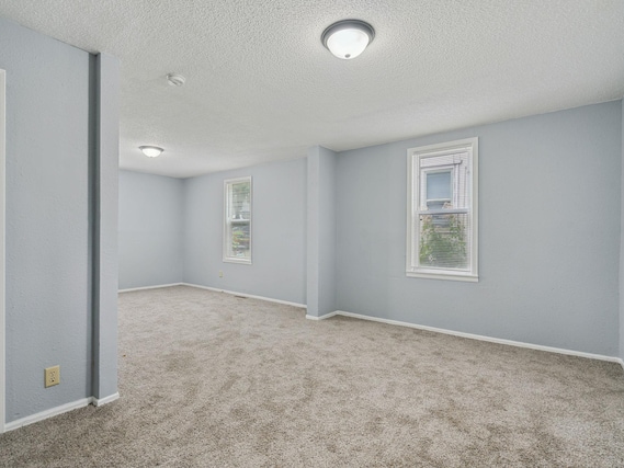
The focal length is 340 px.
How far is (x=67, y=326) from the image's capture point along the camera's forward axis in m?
2.16

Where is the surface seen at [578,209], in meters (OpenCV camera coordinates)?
(2.56, -0.23, 3.39)

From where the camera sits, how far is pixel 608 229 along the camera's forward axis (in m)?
3.27

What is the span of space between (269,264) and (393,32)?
4377mm

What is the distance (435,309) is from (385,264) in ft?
2.72

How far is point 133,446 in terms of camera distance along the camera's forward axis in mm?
1823

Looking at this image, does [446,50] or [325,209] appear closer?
[446,50]

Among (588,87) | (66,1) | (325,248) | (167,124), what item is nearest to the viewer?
(66,1)

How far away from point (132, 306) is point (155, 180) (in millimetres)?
2861

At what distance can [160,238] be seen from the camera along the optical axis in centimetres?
702

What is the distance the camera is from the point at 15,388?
195 cm

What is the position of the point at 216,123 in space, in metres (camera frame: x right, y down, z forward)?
(-1.08, -1.25, 3.79)

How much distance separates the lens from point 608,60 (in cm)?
251

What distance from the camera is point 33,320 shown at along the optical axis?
202 centimetres

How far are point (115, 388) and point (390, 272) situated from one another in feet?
10.9

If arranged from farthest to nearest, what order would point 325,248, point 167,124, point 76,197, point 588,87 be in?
point 325,248 > point 167,124 > point 588,87 > point 76,197

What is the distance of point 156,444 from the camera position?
72.8 inches

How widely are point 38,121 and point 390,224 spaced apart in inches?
148

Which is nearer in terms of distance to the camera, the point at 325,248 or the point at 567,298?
the point at 567,298

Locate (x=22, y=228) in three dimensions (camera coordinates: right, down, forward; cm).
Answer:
(-175, -3, 198)

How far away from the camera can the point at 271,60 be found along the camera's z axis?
2437 millimetres

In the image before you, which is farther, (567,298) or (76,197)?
(567,298)

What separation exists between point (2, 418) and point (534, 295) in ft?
14.5
